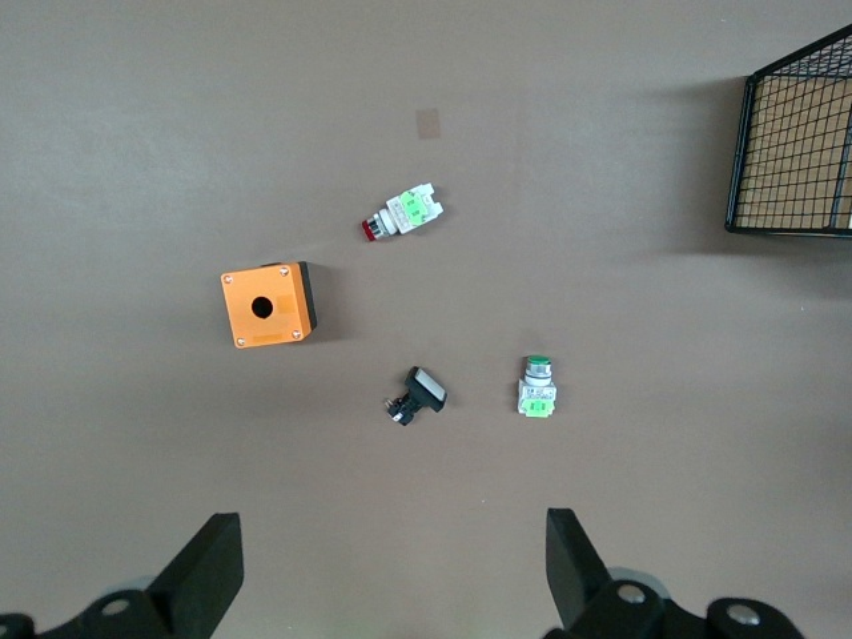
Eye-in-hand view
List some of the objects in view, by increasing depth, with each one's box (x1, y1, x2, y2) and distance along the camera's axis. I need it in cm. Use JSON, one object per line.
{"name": "black wire basket", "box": [726, 25, 852, 237], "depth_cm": 51.2}
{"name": "orange box", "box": [221, 262, 317, 349], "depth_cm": 52.9}

